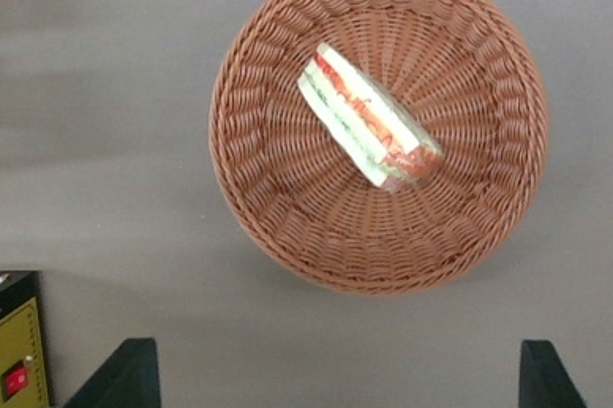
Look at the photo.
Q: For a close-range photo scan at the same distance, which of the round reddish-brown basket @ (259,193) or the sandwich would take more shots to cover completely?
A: the round reddish-brown basket
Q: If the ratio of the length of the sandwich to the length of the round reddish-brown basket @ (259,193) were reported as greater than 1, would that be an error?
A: yes
